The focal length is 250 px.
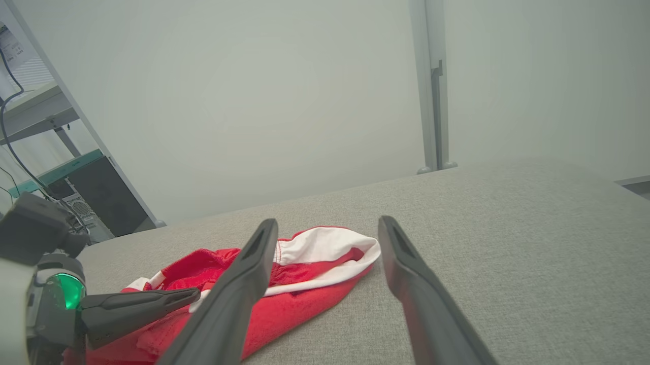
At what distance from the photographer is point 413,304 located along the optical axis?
69mm

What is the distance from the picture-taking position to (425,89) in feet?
2.017

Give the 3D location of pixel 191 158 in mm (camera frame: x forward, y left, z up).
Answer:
(754, 398, 66)

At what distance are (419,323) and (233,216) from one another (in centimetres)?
44.8

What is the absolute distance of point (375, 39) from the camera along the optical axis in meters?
0.570

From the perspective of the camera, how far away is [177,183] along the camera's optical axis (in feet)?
2.639

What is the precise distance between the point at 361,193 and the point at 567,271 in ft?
0.842

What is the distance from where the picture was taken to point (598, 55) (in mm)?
531

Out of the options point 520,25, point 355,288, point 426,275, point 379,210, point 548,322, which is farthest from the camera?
point 520,25

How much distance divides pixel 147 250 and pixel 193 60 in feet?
1.508

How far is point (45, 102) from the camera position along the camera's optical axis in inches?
29.32

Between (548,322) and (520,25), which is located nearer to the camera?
(548,322)

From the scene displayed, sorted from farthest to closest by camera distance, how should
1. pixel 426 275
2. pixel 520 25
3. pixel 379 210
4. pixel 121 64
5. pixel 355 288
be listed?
pixel 121 64 → pixel 520 25 → pixel 379 210 → pixel 355 288 → pixel 426 275

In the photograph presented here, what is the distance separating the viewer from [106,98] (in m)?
0.685

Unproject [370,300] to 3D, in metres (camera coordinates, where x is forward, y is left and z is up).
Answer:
(0.222, -0.041, -0.107)

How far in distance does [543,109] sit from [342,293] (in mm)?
704

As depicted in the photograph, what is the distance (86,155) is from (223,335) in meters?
1.602

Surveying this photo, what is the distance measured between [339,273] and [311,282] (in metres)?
0.026

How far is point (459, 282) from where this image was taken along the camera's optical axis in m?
0.215

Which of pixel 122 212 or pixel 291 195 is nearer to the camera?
pixel 291 195

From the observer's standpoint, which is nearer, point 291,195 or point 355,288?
point 355,288

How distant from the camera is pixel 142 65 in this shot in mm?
633

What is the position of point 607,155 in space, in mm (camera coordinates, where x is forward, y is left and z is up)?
(638, -756, 66)
